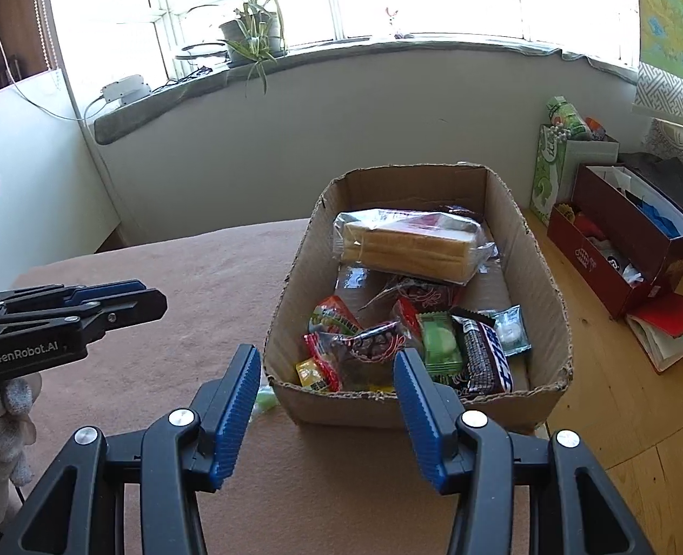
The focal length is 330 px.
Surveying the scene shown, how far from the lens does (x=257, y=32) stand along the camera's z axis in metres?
0.462

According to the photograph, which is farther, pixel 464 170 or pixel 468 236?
pixel 464 170

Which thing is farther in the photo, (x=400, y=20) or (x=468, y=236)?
(x=400, y=20)

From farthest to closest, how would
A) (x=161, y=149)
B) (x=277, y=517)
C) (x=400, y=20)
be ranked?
(x=400, y=20) > (x=161, y=149) > (x=277, y=517)

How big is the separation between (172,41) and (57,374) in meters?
1.462

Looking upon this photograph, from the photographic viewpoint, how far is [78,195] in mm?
662

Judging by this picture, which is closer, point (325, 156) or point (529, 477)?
point (529, 477)

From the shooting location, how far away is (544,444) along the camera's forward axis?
7.0 centimetres

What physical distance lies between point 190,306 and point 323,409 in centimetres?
20.8

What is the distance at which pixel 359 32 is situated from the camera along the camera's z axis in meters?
1.113

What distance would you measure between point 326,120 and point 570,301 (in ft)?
2.102

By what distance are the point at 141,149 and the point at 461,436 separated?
2.937ft

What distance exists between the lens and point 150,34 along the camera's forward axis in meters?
0.964

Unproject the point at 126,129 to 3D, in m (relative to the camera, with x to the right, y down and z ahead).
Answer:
(-0.540, -0.375, 0.656)

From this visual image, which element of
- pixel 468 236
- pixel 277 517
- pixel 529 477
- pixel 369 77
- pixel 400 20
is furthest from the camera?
pixel 400 20

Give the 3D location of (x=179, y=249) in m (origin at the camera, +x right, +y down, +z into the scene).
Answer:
(-0.213, -0.036, 0.402)

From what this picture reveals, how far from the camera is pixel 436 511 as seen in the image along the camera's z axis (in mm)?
150

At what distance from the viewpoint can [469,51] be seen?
1.842 feet

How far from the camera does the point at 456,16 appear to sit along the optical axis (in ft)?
3.412

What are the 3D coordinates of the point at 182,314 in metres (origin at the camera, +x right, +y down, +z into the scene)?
(-0.159, 0.038, 0.306)

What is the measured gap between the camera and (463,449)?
72 millimetres

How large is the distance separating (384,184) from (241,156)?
49.9 centimetres

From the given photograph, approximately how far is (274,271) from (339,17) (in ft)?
4.232
